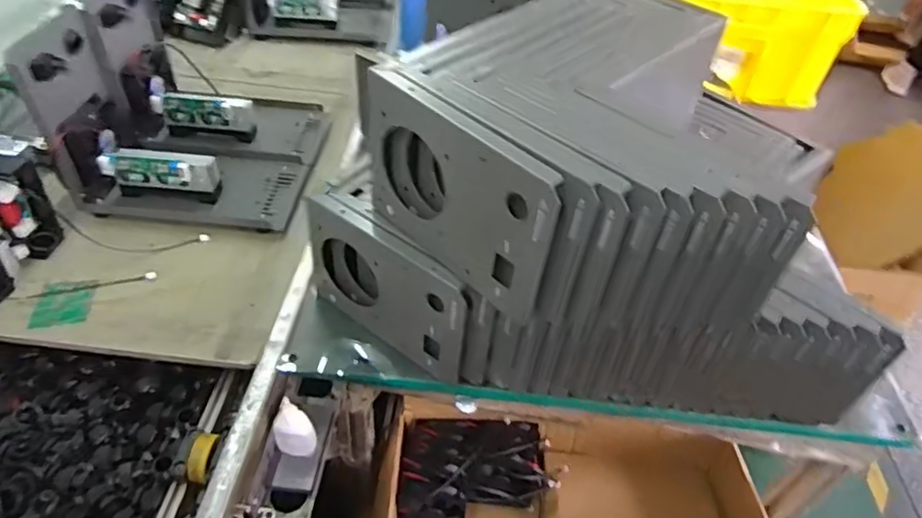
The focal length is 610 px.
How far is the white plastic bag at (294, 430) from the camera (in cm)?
65.2
